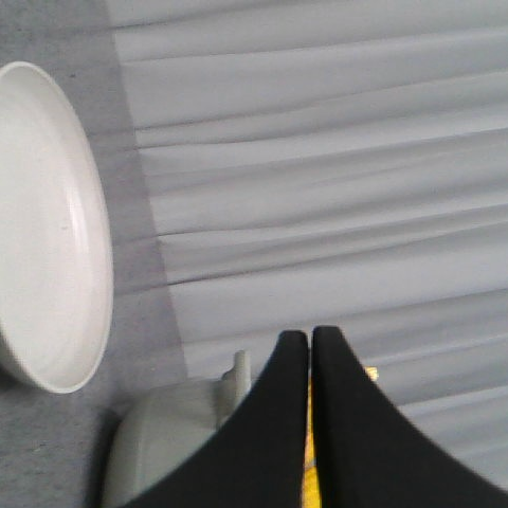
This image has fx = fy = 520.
| finger-to-white plate gap | 12.7in |
